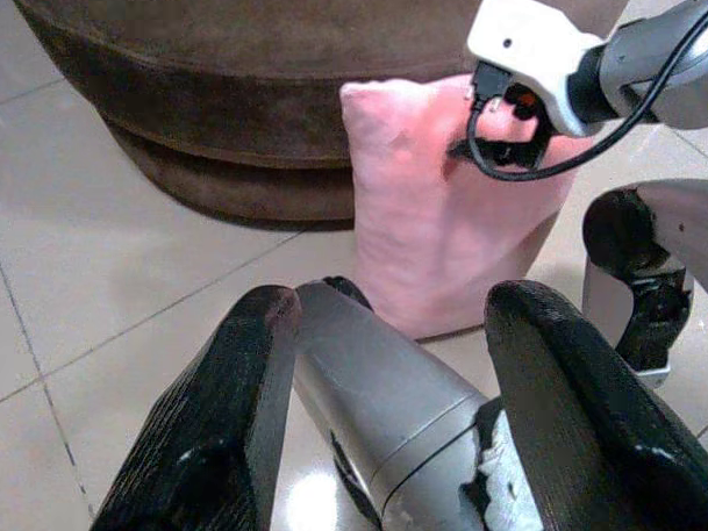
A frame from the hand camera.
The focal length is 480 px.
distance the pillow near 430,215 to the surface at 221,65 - 25.5 centimetres
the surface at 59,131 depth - 83.4 centimetres
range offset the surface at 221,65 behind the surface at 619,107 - 17.3 centimetres
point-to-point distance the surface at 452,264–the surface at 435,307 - 8.3 centimetres
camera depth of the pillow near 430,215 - 48.2 centimetres
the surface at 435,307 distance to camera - 59.6 centimetres
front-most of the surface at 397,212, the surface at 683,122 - the surface at 683,122
